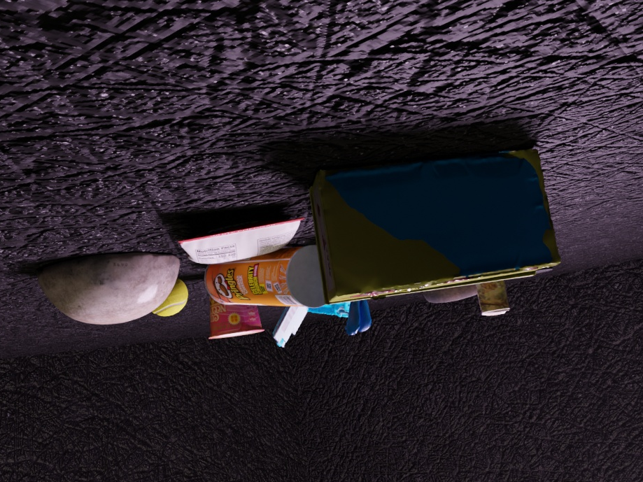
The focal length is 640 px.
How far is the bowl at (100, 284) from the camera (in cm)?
86.4
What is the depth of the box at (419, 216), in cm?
61.6
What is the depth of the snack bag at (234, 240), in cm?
73.7
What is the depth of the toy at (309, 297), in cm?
96.4
